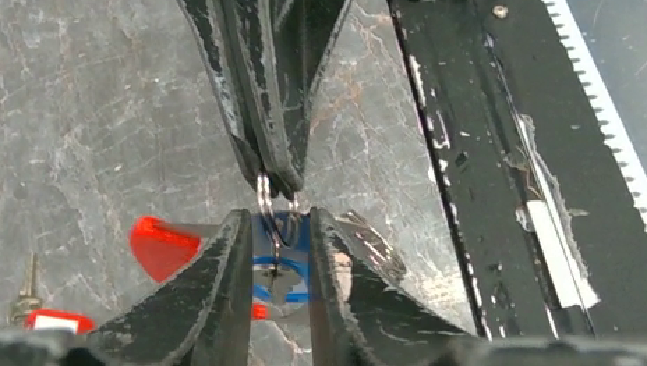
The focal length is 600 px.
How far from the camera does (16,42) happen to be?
1.643 feet

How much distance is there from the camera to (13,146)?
17.90 inches

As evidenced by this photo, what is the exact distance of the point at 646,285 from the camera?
1.225 feet

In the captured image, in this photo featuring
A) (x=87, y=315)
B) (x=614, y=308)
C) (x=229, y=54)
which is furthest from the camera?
(x=87, y=315)

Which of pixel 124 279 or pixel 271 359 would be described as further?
pixel 124 279

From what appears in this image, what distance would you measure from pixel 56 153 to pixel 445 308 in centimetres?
30.4

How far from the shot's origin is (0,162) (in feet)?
1.476

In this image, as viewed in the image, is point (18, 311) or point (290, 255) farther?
point (18, 311)

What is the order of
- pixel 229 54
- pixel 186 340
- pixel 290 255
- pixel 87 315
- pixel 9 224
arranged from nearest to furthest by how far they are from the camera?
1. pixel 186 340
2. pixel 229 54
3. pixel 290 255
4. pixel 87 315
5. pixel 9 224

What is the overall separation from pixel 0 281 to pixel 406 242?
0.917 ft

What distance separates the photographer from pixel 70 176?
0.440 m

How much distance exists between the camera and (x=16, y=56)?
494 mm

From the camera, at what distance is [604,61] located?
0.443 m

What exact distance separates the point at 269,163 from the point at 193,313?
0.056 meters

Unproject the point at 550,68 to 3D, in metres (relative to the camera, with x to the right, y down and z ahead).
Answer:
(0.163, -0.083, 0.443)

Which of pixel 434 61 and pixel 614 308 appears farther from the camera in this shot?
pixel 434 61

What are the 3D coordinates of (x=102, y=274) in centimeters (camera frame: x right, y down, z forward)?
(-15.1, 6.3, 40.5)

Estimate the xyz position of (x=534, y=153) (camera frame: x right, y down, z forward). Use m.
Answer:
(0.141, -0.020, 0.415)

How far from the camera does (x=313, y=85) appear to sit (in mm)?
159

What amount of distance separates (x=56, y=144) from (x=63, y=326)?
0.144 metres

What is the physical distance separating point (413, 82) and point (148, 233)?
0.312m

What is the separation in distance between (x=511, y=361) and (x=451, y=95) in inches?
16.66

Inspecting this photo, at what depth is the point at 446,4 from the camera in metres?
0.477
